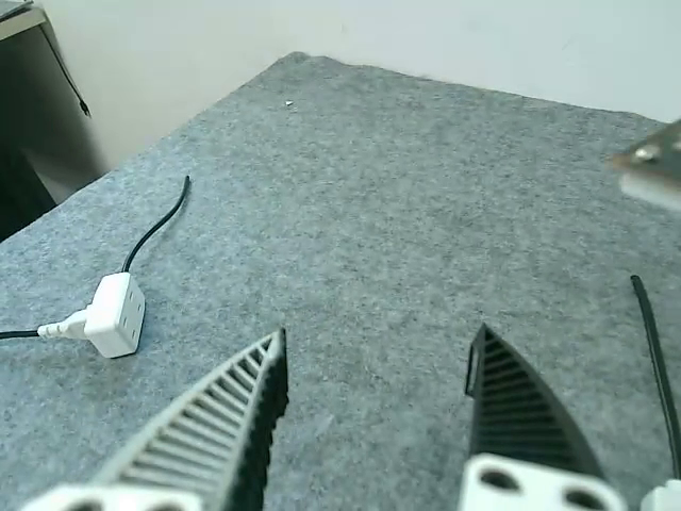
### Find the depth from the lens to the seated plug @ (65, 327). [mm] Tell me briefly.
Around 281 millimeters.

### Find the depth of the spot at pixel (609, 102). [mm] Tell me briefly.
Around 414 millimeters.

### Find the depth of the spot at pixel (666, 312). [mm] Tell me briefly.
Around 274 millimeters.

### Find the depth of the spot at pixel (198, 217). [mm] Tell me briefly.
Around 374 millimeters.

